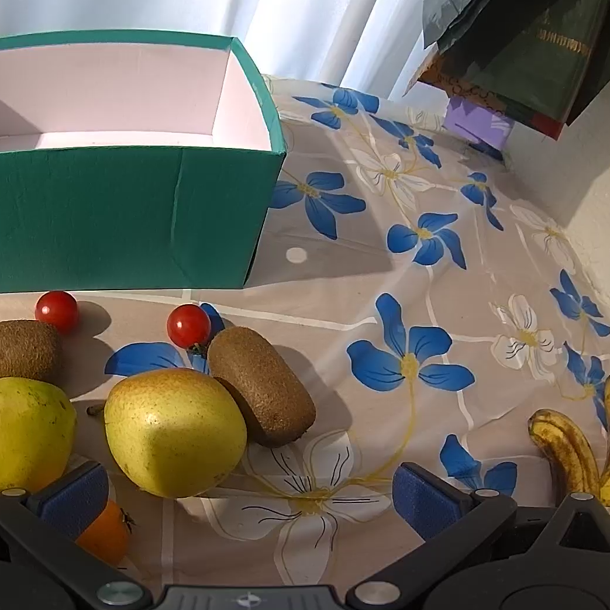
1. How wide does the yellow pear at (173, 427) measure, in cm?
I'd estimate 6.2 centimeters.
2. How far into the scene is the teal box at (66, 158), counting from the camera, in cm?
Around 17.7 centimeters.
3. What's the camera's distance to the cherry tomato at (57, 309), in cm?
The cherry tomato at (57, 309) sits about 23.2 centimeters away.
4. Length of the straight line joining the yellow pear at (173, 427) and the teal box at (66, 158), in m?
It's about 0.135 meters.
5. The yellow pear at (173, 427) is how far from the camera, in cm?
18.0 centimeters.
